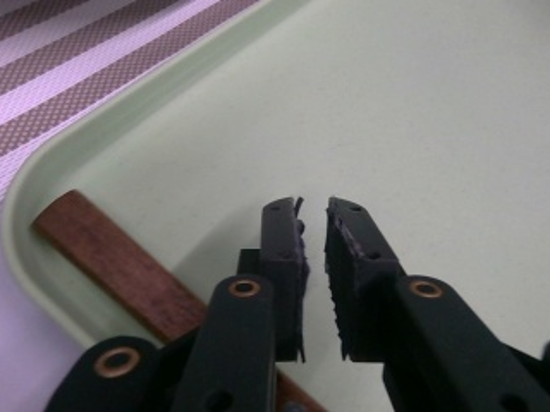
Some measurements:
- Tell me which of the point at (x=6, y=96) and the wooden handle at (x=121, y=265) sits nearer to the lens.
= wooden handle at (x=121, y=265)
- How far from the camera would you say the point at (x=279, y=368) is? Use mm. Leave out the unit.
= 111
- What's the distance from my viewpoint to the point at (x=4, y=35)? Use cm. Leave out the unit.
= 14.5
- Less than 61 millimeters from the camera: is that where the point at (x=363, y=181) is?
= no
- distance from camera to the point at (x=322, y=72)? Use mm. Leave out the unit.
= 166
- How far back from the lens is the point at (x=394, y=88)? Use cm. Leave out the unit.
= 17.1
